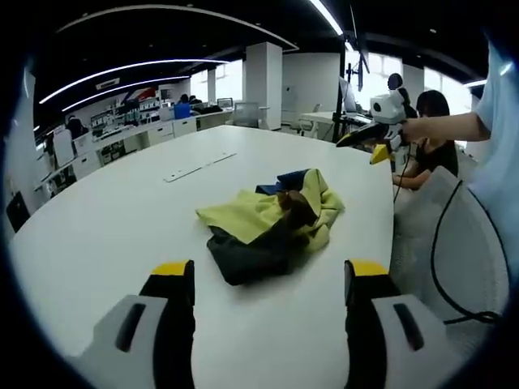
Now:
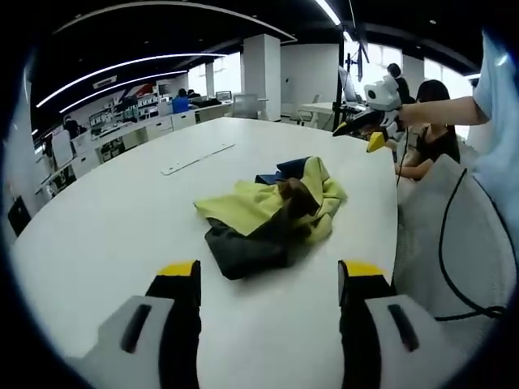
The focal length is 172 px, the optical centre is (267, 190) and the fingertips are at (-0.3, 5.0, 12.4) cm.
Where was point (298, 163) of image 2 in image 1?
[297, 175]
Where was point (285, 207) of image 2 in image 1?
[285, 218]
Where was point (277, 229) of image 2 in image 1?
[277, 239]
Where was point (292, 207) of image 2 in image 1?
[291, 218]
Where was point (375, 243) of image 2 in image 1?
[370, 252]
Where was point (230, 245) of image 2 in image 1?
[232, 252]
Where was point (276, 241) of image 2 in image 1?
[276, 250]
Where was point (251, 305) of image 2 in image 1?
[252, 309]
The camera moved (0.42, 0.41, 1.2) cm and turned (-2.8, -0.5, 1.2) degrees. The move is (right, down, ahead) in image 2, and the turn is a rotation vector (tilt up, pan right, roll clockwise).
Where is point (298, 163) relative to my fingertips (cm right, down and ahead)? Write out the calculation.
Same point in image 1: (297, 175)
Lens distortion: small
With the camera's turn undone = (297, 175) rotated by (2.8, 0.5, -1.2) degrees = (298, 166)
Disparity in y = 166 - 163 = 3 px, too small to triangulate
Estimated depth ≈ 32.5 cm
Right of the camera ≈ 5.9 cm
Down from the camera ≈ -5.3 cm
Offset = (right, down, depth) - fingertips = (5.9, -5.3, 32.5) - (-0.3, 5.0, 12.4) = (6.2, -10.3, 20.1) cm
Between the fingers? no
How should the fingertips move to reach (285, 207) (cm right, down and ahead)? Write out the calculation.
Same point in image 1: (285, 218)
Lens distortion: small
With the camera's turn undone = (285, 218) rotated by (2.8, 0.5, -1.2) degrees = (287, 209)
Disparity in x = 287 - 285 = 2 px, too small to triangulate
Estimated depth ≈ 21.5 cm
Right of the camera = (x - centre x) × depth / focal length = (285 - 267) × 21.5 / 172 = 2.2 cm
Down from the camera = (y - centre y) × depth / focal length = (207 - 190) × 21.5 / 172 = 2.1 cm
Offset = (right, down, depth) - fingertips = (2.2, 2.1, 21.5) - (-0.3, 5.0, 12.4) = (2.5, -2.9, 9.1) cm
Between the fingers? no
